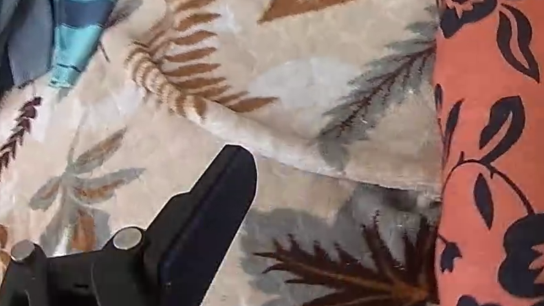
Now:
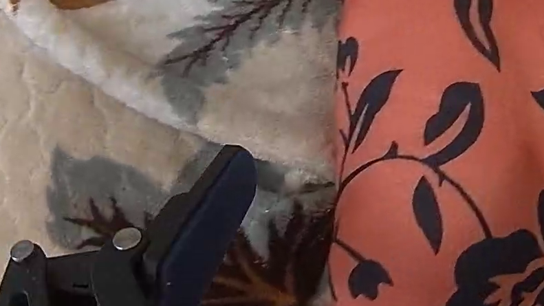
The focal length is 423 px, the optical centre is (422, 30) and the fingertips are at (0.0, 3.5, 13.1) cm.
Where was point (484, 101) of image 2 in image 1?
[524, 108]
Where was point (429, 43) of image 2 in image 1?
[480, 74]
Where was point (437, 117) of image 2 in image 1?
[488, 128]
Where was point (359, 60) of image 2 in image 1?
[443, 100]
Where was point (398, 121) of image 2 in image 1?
[463, 136]
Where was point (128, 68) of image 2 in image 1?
[291, 141]
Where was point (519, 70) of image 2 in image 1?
out of view
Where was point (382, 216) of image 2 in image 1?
[456, 207]
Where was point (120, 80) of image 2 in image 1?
[286, 151]
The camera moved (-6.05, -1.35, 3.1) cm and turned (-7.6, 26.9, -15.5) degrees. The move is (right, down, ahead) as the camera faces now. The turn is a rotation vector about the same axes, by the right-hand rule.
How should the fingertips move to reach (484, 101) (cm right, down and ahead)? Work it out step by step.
In image 1: (524, 108)
Lens distortion: small
With the camera's turn undone = (524, 108) rotated by (7.6, -26.9, 15.5) degrees = (307, 48)
Disparity in x = 307 - 484 = -177 px
Pixels from centre = 307 - 422 = -115 px
Depth = (focal length * move right - pixels from centre * move ahead) / disparity = (423 * (-6.05) - (-115) * 3.1) / (-177) = (-2559.15 - (-356.5)) / (-177) = -2202.65 / (-177) = 12.4 cm
Right of the camera = (x - centre x) * depth / focal length = (484 - 422) * 12.4 / 423 = 1.8 cm
Down from the camera = (y - centre y) * depth / focal length = (101 - 30) * 12.4 / 423 = 2.1 cm
Offset = (right, down, depth) - fingertips = (1.8, 2.1, 12.4) - (0.0, 3.5, 13.1) = (1.8, -1.4, -0.7) cm
Would the fingertips close on that exact spot? maybe
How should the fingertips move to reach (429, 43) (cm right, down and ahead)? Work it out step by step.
In image 1: (480, 74)
Lens distortion: small
With the camera's turn undone = (480, 74) rotated by (7.6, -26.9, 15.5) degrees = (271, 5)
Disparity in x = 271 - 429 = -158 px
Pixels from centre = 271 - 422 = -151 px
Depth = (focal length * move right - pixels from centre * move ahead) / disparity = (423 * (-6.05) - (-151) * 3.1) / (-158) = (-2559.15 - (-468.1)) / (-158) = -2091.05 / (-158) = 13.2 cm
Right of the camera = (x - centre x) * depth / focal length = (429 - 422) * 13.2 / 423 = 0.2 cm
Down from the camera = (y - centre y) * depth / focal length = (43 - 30) * 13.2 / 423 = 0.4 cm
Offset = (right, down, depth) - fingertips = (0.2, 0.4, 13.2) - (0.0, 3.5, 13.1) = (0.2, -3.1, 0.1) cm
Would the fingertips close on that exact spot? no
